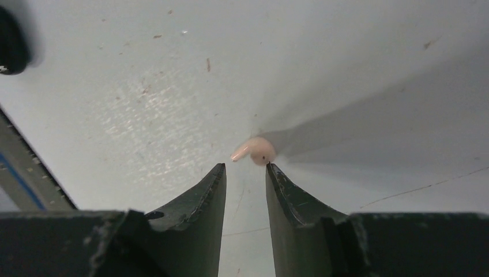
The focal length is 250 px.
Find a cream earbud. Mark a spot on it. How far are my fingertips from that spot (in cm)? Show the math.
Where the fingertips would meet: pixel (245, 168), depth ≈ 14.9 cm
Cream earbud: pixel (257, 147), depth ≈ 15.7 cm
Ahead = object depth − fingertip depth = 15.7 − 14.9 = 0.8 cm
Right of the fingertips ≈ 0.7 cm
Down from the fingertips ≈ -1.2 cm
Straight-line distance = √(ahead² + right² + down²) = √(0.8² + 0.7² + (-1.2)²) = 1.6 cm
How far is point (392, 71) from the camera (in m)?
0.113
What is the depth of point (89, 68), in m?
0.182
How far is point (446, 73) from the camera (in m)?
0.106
